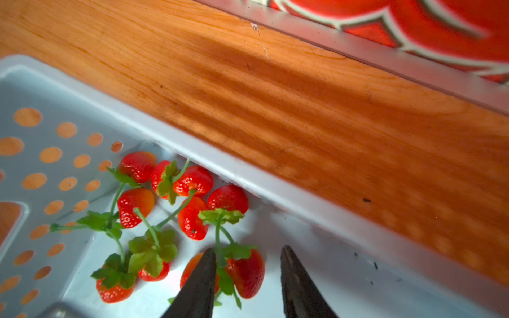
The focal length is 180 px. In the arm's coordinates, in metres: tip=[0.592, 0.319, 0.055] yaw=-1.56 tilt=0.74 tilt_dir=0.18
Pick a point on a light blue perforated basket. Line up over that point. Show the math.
Light blue perforated basket: at (396, 286)
Spot straight below the gripper: (255, 249)
Offset right in the image ≈ 0.084 m
Offset up in the image ≈ -0.018 m
Image right, in the arm's axes = (cos(yaw), sin(yaw)) = (cos(-1.56), sin(-1.56)) = (0.011, -1.000)
Image up, in the arm's axes = (-sin(yaw), cos(yaw)) = (1.000, 0.011)
Move = offset right × image right + offset up × image up = 0.084 × (0.011, -1.000) + (-0.018) × (1.000, 0.011) = (-0.017, -0.084) m
Goal = tip + move = (0.592, 0.319) + (-0.017, -0.084) = (0.575, 0.235) m
Length of the move = √((-0.017)² + (-0.084)²) = 0.086 m
Lined up before moving (within 0.02 m)? 0.086 ≥ 0.02, so no
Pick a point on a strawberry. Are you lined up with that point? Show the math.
Strawberry: at (136, 198)
Spot straight below the gripper: (255, 249)
Offset right in the image ≈ -0.082 m
Offset up in the image ≈ 0.029 m
Image right, in the arm's axes = (cos(yaw), sin(yaw)) = (cos(-1.56), sin(-1.56)) = (0.011, -1.000)
Image up, in the arm's axes = (-sin(yaw), cos(yaw)) = (1.000, 0.011)
Move = offset right × image right + offset up × image up = -0.082 × (0.011, -1.000) + 0.029 × (1.000, 0.011) = (0.028, 0.082) m
Goal = tip + move = (0.592, 0.319) + (0.028, 0.082) = (0.620, 0.401) m
Length of the move = √(0.028² + 0.082²) = 0.087 m
Lined up (within 0.02 m)? 0.087 ≥ 0.02, so no
